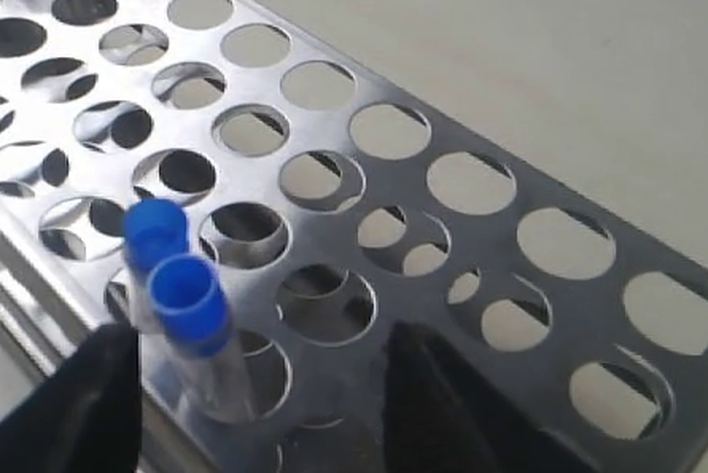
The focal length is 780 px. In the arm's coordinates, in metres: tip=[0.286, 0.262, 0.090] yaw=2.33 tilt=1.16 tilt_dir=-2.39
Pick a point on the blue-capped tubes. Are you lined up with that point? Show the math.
Blue-capped tubes: pixel (190, 303)
Where the gripper would land if it went straight down: (261, 463)
Offset right in the image ≈ -0.013 m
Offset up in the image ≈ 0.012 m
Image right, in the arm's axes = (cos(yaw), sin(yaw)) = (cos(2.33), sin(2.33)) = (-0.688, 0.725)
Image up, in the arm's axes = (-sin(yaw), cos(yaw)) = (-0.725, -0.688)
Move = offset right × image right + offset up × image up = -0.013 × (-0.688, 0.725) + 0.012 × (-0.725, -0.688) = (0.000, -0.018) m
New position = tip + move = (0.286, 0.262) + (0.000, -0.018) = (0.286, 0.244) m
Distance to move = √(0.000² + (-0.018)²) = 0.018 m
Lined up (within 0.02 m)? 0.018 < 0.02, so yes
